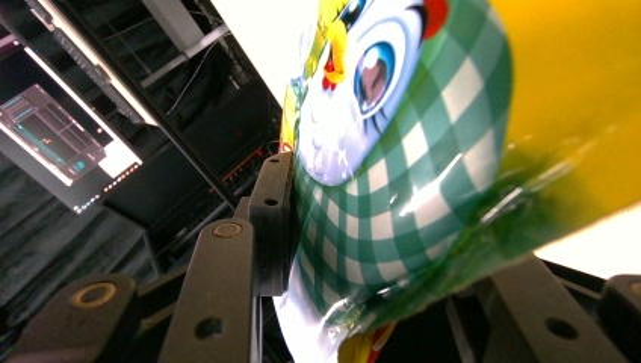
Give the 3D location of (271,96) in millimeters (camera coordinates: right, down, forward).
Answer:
(-289, -504, 1930)

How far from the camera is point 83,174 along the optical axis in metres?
1.452

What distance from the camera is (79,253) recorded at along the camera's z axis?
1916mm

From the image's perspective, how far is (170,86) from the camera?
183.6 centimetres

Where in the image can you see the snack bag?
(393,174)

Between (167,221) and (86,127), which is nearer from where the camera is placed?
(86,127)

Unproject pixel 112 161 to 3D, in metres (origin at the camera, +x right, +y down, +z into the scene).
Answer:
(-0.954, -0.095, 1.496)

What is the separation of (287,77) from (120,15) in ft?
5.646

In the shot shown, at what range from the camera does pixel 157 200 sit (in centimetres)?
178.1

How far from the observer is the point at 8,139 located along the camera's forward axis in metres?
1.329

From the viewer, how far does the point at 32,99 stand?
4.445 ft

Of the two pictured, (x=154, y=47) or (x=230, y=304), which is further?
(x=154, y=47)

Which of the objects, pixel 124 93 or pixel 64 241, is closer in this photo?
pixel 124 93

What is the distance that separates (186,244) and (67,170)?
2.114ft

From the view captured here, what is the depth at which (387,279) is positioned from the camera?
63 millimetres

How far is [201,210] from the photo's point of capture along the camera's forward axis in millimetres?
1981

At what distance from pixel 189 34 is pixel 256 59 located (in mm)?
1317

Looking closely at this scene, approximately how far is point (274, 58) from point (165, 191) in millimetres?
1526
